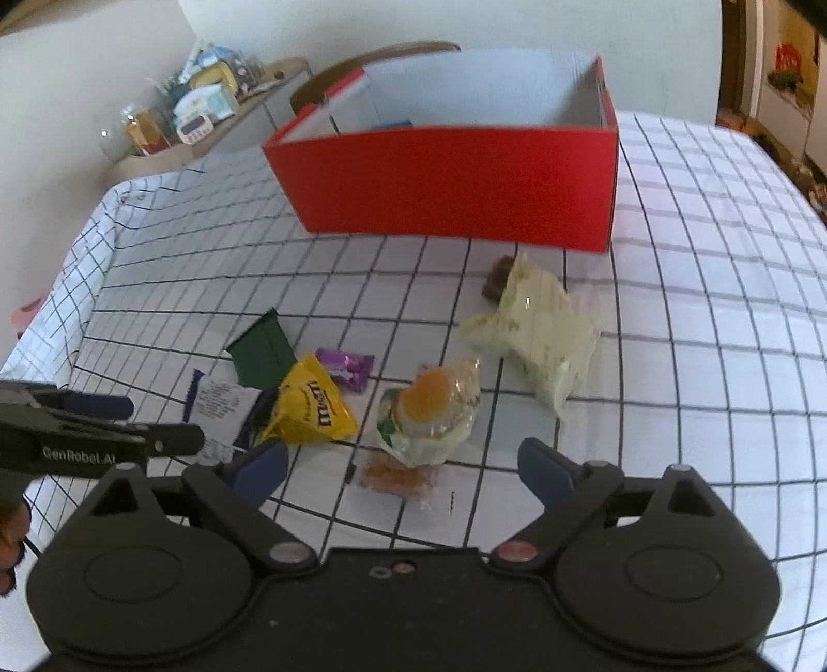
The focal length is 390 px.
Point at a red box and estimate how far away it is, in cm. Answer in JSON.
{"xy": [498, 143], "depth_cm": 20.8}
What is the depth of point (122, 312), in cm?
40.5
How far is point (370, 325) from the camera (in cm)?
27.8
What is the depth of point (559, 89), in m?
0.318
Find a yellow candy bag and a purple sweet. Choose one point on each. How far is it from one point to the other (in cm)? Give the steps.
Yellow candy bag: pixel (311, 411), depth ≈ 21.7 cm
Purple sweet: pixel (349, 369), depth ≈ 25.1 cm
Difference in the image plane ≈ 2.9 cm
Depth difference = 25.1 − 21.7 = 3.4 cm
Straight-line distance = √(difference in the image plane² + depth difference²) = √(2.9² + 3.4²) = 4.5 cm
